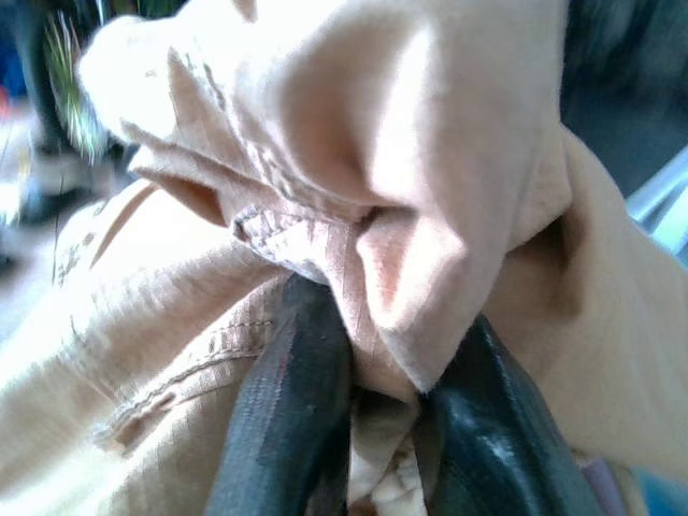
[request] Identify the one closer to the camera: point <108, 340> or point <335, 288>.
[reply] point <335, 288>
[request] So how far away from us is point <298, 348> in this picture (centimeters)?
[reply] 6
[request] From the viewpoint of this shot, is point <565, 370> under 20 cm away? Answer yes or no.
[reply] yes
